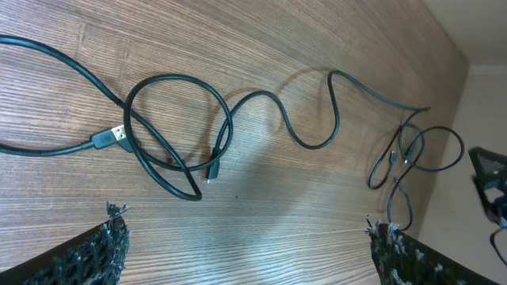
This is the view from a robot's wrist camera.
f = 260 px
What's the left-right separation from the fingertips to the small plug at 211,170? I need it in inches. Answer in JSON. Use signs: + is right.

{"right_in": -2.0}

How far ahead of the fingertips is the small plug at 211,170, measured along the gripper's pointing direction? I need it in inches. Answer in JSON.

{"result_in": 7.7}

